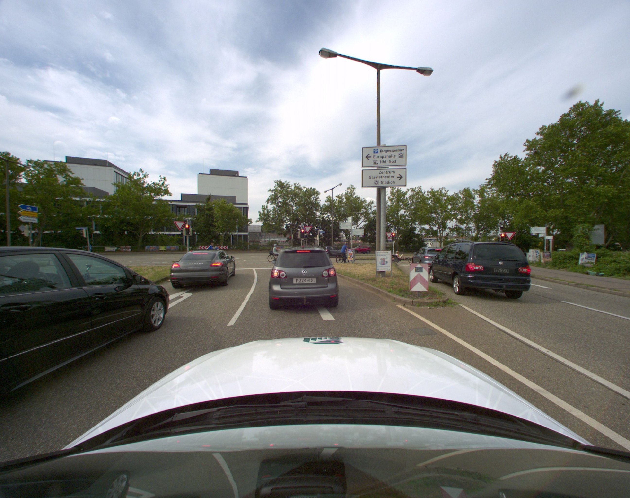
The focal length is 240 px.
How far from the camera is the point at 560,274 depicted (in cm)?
1376

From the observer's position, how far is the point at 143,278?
3.88 meters

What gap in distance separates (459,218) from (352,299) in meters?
61.8

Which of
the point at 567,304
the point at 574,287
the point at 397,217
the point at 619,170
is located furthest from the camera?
the point at 397,217

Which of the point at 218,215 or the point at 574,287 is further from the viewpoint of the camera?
the point at 218,215

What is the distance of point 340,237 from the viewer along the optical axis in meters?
47.8

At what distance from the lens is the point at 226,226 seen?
4159 centimetres

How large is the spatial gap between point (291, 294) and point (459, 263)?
5.49 meters

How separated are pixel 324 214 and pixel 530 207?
31.1m

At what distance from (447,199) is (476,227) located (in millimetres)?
16688

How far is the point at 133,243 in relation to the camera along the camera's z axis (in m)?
37.1

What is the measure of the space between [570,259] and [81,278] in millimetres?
25508

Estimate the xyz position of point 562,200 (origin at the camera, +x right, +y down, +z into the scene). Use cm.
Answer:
(3609, -689, 3495)

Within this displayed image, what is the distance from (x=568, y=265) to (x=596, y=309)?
1523 centimetres

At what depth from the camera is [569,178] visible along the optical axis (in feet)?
103

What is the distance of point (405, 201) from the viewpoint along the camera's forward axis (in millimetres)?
49306

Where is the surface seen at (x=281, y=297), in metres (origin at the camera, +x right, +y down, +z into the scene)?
(-0.87, 1.13, 5.43)

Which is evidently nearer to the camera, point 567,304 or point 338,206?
point 567,304

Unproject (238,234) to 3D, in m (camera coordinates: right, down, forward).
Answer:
(-20.64, -3.45, 60.29)

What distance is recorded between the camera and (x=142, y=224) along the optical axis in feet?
122

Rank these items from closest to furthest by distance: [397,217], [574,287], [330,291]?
[330,291], [574,287], [397,217]

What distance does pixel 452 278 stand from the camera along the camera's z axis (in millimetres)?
8020
